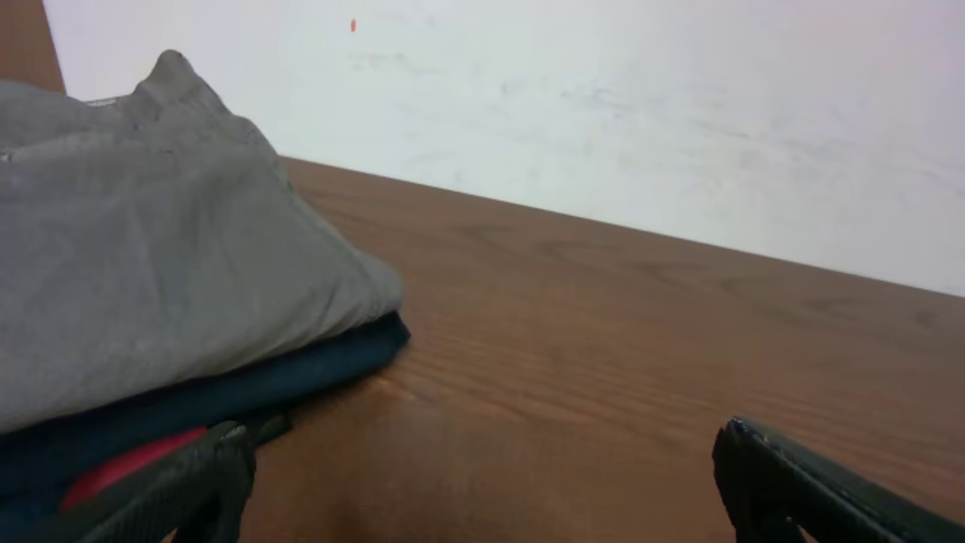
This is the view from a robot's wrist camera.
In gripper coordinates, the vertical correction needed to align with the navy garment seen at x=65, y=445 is 2 in down.
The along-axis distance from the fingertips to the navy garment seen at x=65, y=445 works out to 2 in.
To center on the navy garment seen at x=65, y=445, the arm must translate left.
